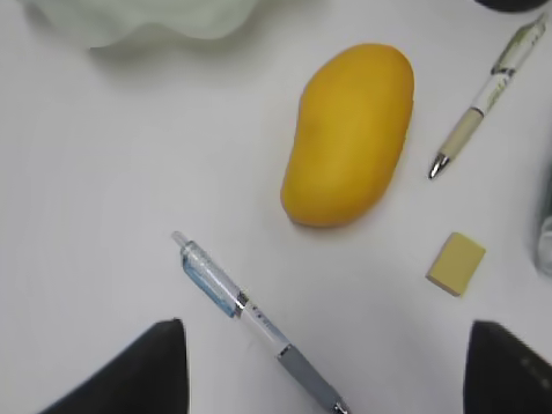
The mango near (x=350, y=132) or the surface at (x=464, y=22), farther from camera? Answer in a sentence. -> Between the surface at (x=464, y=22) and the mango near (x=350, y=132), the one that lies farther from the camera is the surface at (x=464, y=22).
